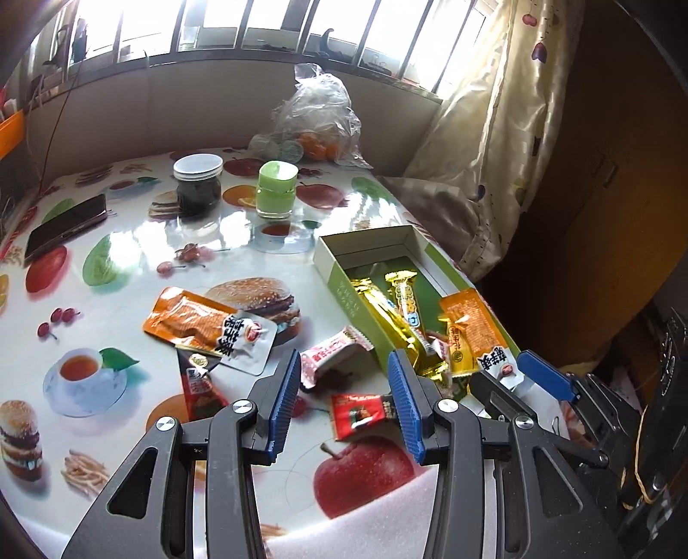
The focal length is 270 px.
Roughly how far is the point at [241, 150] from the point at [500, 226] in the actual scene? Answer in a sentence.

The distance from the point at [241, 150] to the point at [500, 226] is 655 millimetres.

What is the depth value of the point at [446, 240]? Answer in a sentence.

Looking through the camera, the point at [446, 240] is about 651 millimetres away.

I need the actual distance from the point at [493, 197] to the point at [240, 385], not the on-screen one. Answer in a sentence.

The point at [493, 197] and the point at [240, 385] are 679 millimetres apart.

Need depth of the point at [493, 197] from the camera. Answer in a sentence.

In this image, the depth of the point at [493, 197] is roughly 569 millimetres.

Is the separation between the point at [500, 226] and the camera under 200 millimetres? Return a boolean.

false

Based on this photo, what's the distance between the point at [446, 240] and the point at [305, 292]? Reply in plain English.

Straight-line distance, the point at [446, 240] to the point at [305, 292]: 510 millimetres.

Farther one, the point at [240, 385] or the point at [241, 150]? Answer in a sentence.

Of the point at [240, 385] and the point at [241, 150], the more distant from the viewpoint is the point at [241, 150].

